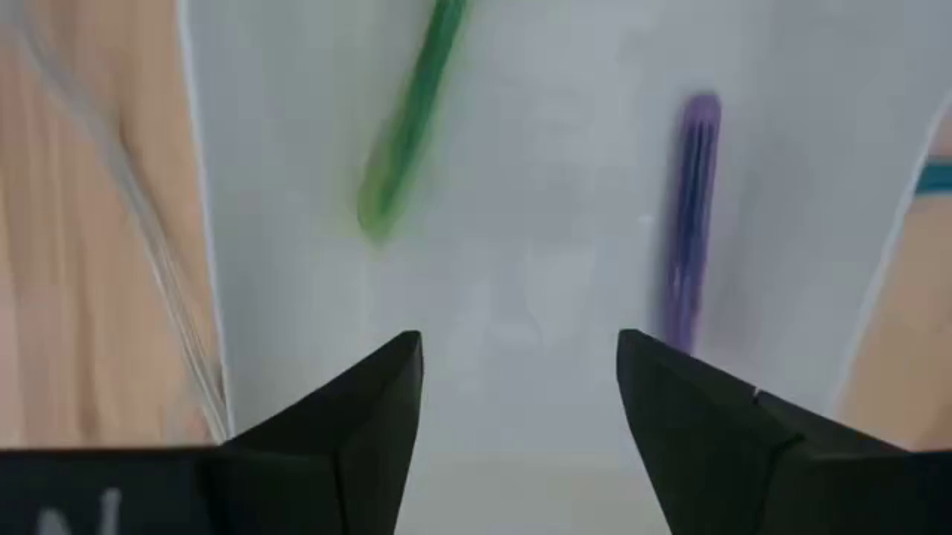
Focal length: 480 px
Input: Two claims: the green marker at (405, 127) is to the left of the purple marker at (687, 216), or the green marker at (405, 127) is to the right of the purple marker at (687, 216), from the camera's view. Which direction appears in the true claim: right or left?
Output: left
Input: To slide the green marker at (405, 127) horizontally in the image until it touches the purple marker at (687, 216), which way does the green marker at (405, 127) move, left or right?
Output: right
